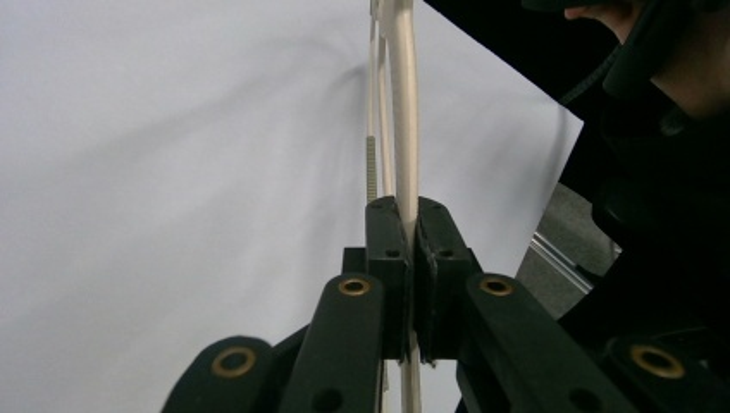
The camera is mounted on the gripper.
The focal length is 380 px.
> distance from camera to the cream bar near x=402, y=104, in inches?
Around 3.4 inches.
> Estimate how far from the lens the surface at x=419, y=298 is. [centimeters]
Around 8.6 centimeters.
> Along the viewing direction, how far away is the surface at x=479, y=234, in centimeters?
Around 27.3 centimeters.
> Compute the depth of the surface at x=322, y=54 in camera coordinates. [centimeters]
Around 32.4 centimeters.
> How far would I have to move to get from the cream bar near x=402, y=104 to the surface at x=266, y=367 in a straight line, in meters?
Around 0.062 meters.
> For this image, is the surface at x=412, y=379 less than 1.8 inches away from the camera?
No.
